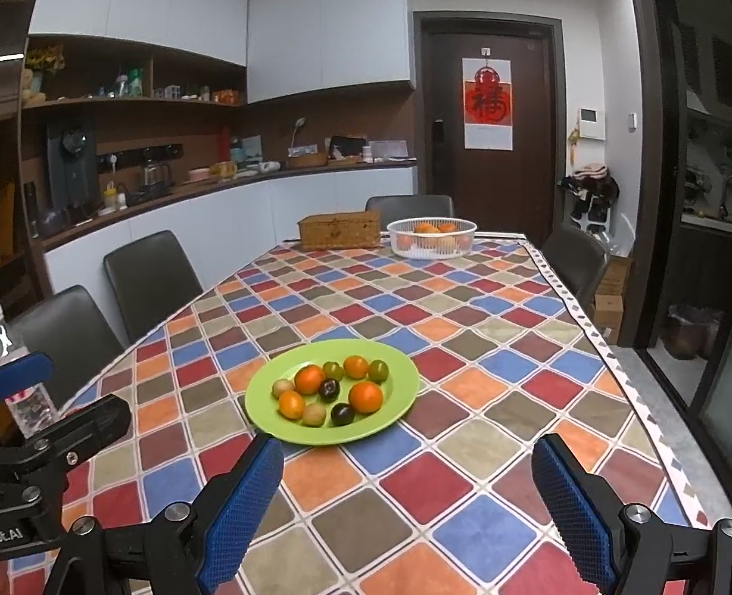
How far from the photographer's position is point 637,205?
1.542 metres

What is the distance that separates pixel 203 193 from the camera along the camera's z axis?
62.07 inches

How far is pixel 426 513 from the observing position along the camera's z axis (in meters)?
0.277

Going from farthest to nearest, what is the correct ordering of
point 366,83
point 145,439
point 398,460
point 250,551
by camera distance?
point 366,83, point 145,439, point 398,460, point 250,551

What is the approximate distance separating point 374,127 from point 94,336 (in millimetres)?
2002

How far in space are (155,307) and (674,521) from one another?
55.56 inches

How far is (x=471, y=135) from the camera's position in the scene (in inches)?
89.99

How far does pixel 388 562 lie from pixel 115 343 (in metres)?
1.001

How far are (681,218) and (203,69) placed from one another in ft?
9.423

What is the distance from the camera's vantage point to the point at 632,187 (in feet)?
5.187

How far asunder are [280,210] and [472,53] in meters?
1.691

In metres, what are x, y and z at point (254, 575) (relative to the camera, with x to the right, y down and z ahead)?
(-0.100, 0.220, 0.226)

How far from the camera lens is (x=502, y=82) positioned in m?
2.088

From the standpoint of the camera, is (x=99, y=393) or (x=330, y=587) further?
(x=99, y=393)

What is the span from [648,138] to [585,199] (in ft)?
1.903

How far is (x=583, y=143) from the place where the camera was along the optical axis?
1947mm

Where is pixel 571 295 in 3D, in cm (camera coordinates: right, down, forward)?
(42.4, -1.2, 67.9)

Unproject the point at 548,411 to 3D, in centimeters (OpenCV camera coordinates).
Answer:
(21.4, 13.2, 37.9)

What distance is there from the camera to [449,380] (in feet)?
1.516

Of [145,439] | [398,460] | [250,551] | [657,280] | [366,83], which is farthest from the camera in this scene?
[366,83]

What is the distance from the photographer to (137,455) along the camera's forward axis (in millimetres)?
360

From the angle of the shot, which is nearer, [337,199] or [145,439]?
[145,439]

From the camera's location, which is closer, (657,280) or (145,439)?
(145,439)
